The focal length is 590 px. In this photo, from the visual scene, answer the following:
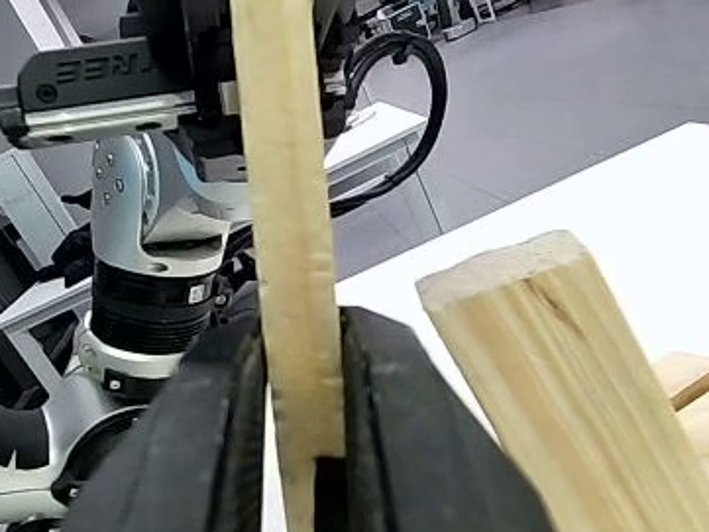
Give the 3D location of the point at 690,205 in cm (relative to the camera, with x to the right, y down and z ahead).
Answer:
(32.7, -5.9, 60.3)

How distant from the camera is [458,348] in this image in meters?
0.128

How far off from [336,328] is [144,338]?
0.732 ft

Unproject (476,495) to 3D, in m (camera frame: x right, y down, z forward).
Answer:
(0.013, 0.024, 0.064)

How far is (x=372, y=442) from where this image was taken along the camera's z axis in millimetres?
69

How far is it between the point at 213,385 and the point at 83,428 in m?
0.245

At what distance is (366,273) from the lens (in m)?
0.783

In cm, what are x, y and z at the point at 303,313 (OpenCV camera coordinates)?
(-0.8, 0.7, 8.7)

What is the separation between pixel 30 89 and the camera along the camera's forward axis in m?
0.159

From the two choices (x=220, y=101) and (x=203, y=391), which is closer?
(x=203, y=391)

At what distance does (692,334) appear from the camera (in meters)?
0.448

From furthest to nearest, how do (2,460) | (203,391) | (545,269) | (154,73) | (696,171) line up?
(696,171)
(2,460)
(154,73)
(545,269)
(203,391)

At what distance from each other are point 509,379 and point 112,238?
8.29 inches

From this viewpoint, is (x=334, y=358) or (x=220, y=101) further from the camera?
(x=220, y=101)

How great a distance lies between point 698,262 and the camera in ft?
1.699

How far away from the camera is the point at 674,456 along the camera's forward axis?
0.134 m

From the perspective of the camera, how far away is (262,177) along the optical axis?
0.280ft

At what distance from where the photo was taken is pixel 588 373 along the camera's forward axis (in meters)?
0.129

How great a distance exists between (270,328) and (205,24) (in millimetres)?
83

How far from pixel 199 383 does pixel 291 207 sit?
0.092ft

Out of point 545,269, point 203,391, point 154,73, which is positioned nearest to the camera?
point 203,391

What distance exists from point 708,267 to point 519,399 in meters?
0.457

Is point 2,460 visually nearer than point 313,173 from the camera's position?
No
